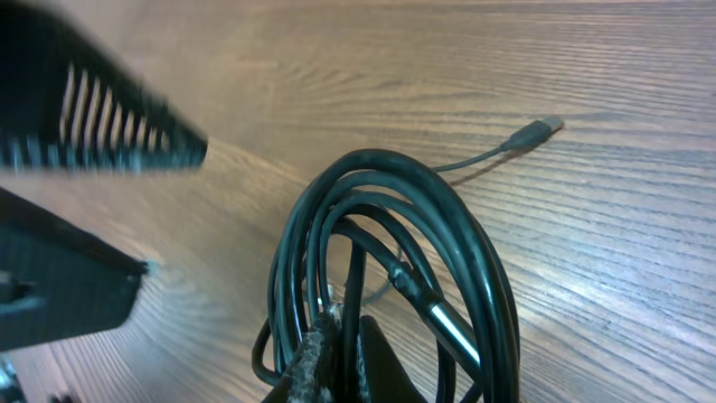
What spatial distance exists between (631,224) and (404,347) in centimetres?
17.4

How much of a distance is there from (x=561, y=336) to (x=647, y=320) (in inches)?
1.85

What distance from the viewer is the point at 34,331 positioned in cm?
6.2

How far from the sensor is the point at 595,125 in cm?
25.8

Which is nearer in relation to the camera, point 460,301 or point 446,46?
point 460,301

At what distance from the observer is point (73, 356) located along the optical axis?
47.4cm

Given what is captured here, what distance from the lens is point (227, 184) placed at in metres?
0.433

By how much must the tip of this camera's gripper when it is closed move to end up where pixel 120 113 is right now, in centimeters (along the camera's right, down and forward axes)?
(-9.2, -6.9, 4.7)

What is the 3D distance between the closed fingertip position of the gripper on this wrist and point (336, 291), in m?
0.223

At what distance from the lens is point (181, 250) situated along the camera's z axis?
0.436 meters

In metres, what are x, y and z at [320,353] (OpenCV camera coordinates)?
(-0.007, 0.030, 0.070)

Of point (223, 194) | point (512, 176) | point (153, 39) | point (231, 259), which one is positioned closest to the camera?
point (512, 176)

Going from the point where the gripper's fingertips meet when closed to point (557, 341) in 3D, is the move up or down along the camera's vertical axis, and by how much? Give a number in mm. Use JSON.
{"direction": "down", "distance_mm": 55}

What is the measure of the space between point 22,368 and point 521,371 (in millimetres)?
671

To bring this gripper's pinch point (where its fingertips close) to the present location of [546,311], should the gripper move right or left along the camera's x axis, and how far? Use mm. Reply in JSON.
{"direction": "right", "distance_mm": 125}

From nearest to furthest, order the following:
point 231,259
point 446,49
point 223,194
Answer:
1. point 446,49
2. point 231,259
3. point 223,194

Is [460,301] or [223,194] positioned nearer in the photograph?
[460,301]

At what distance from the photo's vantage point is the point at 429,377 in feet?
0.844

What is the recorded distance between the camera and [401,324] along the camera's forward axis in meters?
0.279

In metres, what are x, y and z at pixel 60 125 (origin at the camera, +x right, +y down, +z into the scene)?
(-0.114, -0.028, 0.139)

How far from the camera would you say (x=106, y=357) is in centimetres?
44.2

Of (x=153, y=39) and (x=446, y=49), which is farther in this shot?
(x=153, y=39)

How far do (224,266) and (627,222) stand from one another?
358 millimetres

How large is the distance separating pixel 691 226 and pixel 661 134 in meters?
0.063

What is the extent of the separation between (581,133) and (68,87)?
29.8 cm

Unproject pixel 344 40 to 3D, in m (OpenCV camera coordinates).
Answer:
(-0.013, -0.182, 0.415)

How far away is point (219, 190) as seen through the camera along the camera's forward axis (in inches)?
17.17
